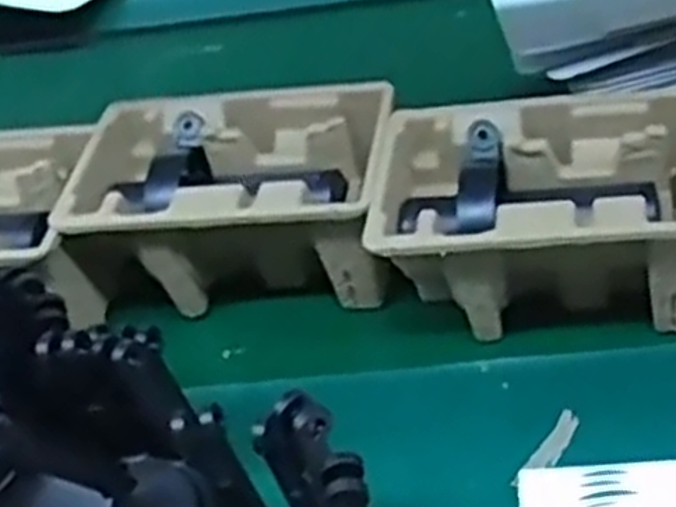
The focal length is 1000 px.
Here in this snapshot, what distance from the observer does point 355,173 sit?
0.756 metres

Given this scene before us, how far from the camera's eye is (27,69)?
3.952ft

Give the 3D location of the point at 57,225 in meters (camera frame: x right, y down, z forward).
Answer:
(-0.189, -0.018, 0.728)

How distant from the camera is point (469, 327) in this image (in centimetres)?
68.9

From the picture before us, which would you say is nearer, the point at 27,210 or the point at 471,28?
the point at 27,210

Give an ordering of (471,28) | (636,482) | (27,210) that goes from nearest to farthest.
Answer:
1. (636,482)
2. (27,210)
3. (471,28)

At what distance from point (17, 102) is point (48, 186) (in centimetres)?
50.8

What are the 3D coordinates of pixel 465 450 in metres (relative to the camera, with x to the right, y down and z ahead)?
(0.079, 0.122, 0.613)

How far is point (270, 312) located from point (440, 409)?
0.621 ft

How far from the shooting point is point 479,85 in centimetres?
102.4

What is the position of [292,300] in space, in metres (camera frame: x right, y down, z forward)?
(-0.033, 0.036, 0.766)

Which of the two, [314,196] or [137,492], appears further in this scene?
[314,196]

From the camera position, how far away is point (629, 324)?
0.659 metres

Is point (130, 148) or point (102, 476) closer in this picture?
point (102, 476)

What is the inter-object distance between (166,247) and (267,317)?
3.67 inches

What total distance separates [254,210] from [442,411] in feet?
0.606

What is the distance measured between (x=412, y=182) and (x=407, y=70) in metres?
0.340

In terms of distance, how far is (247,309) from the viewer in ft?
2.561

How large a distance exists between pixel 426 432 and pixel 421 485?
0.126ft

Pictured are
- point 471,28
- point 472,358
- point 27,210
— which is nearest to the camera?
point 472,358

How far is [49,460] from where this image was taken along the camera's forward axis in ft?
1.861

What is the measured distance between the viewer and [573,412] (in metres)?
0.619

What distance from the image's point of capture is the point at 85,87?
1193mm
